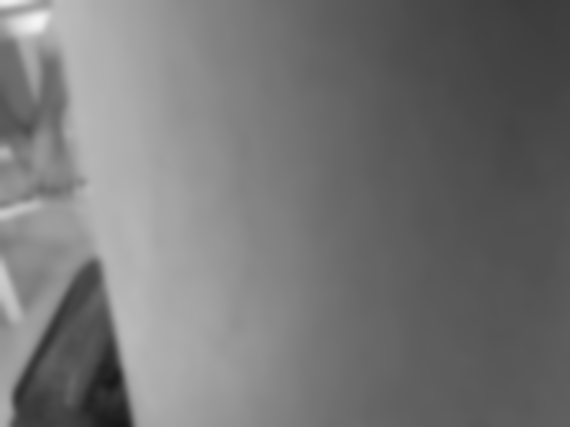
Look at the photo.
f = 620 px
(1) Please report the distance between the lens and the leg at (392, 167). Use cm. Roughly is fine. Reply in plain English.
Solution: The depth is 5 cm.
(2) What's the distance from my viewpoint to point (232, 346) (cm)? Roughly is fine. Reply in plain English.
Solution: Depth: 6 cm.
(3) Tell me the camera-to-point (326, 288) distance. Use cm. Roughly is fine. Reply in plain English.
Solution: Point (326, 288) sits about 5 cm away.
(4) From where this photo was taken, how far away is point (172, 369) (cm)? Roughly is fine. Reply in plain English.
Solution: Roughly 6 cm from the viewpoint.
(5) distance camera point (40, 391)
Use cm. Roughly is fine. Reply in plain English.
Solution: 7 cm, roughly.
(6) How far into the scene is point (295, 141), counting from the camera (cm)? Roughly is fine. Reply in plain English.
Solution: I'd say 5 cm.
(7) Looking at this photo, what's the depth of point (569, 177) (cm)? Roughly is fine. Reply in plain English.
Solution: Looks like 5 cm.
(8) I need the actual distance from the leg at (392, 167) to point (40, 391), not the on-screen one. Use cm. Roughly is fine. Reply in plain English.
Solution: That's roughly 5 cm.
